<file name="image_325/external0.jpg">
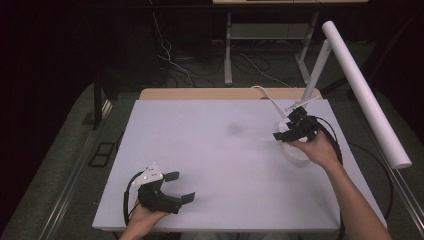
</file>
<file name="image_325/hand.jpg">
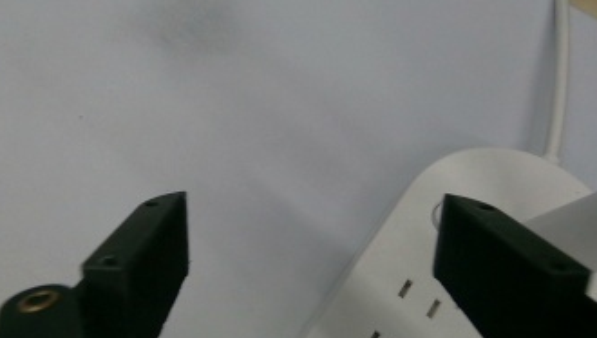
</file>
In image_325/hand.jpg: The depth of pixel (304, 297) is 17.7 cm.
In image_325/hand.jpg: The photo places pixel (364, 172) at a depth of 20.2 cm.
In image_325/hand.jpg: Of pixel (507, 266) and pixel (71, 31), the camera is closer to pixel (507, 266).
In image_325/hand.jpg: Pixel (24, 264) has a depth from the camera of 17.3 cm.
